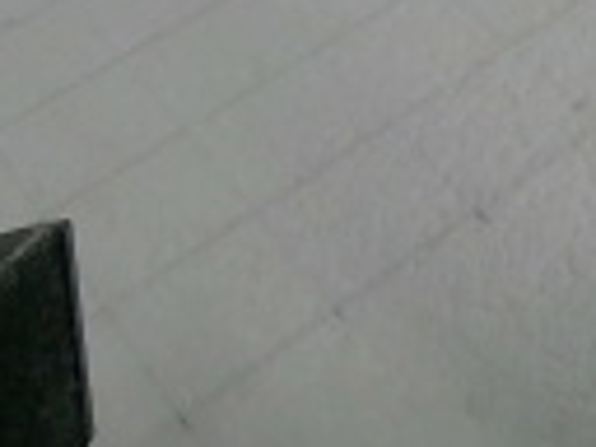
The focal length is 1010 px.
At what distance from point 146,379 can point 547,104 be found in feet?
0.23

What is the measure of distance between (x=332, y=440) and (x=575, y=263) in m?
0.04

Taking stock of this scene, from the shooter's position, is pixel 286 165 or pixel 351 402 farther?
pixel 286 165

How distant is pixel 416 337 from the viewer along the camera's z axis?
130mm

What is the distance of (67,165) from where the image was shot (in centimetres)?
15.5

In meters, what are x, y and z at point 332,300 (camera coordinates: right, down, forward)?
(0.005, 0.010, 0.135)

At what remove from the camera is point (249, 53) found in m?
0.16

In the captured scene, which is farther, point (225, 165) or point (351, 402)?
point (225, 165)

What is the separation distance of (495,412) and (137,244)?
56mm

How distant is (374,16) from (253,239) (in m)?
0.04

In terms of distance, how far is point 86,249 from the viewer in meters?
0.15

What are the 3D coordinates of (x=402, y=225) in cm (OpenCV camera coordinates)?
(1.5, 0.0, 14.1)

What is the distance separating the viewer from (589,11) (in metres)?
0.16

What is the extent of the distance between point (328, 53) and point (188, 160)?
0.03 meters

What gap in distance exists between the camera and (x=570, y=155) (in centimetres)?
14.3

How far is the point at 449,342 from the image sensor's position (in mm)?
129

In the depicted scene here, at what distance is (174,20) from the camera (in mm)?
169

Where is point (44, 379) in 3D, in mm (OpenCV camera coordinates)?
(-22, 14, 91)

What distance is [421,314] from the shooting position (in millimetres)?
132

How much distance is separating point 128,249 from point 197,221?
1.1 cm
